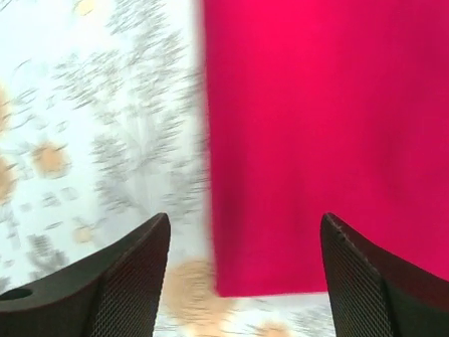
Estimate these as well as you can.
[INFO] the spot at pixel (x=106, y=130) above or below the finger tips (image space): above
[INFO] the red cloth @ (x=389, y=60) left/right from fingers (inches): 3.2 right
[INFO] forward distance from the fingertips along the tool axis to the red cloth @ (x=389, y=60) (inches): 4.3
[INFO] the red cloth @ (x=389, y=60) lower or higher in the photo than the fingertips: higher
